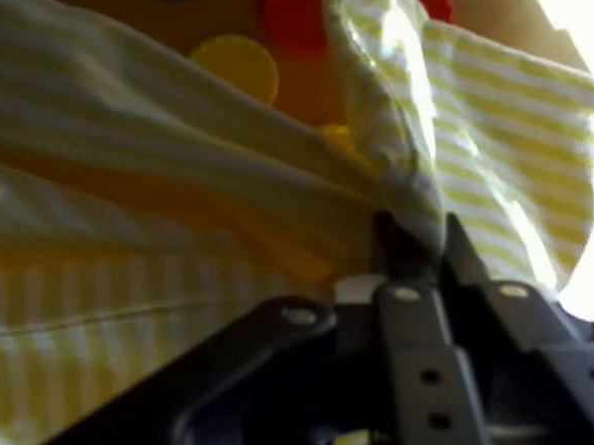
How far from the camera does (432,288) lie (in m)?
0.135

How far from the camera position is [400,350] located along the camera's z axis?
10.7 centimetres

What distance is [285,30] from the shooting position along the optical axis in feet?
0.753

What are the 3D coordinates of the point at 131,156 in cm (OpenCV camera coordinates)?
(-3.7, -1.5, 16.8)

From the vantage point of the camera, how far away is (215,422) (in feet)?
0.326

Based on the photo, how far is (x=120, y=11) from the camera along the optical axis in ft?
0.707

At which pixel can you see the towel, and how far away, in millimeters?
(118, 107), 165 millimeters

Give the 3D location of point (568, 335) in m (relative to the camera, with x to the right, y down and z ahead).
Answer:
(0.041, 0.017, 0.115)

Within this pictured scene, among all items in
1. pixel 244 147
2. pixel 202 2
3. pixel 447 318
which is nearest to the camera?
pixel 447 318

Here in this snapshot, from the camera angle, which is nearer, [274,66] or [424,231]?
[424,231]

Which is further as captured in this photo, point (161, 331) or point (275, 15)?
point (275, 15)

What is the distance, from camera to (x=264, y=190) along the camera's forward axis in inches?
6.58

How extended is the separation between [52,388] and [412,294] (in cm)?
9.4

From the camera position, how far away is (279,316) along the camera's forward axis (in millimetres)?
120

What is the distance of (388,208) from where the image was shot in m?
0.152

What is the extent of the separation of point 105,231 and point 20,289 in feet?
0.080
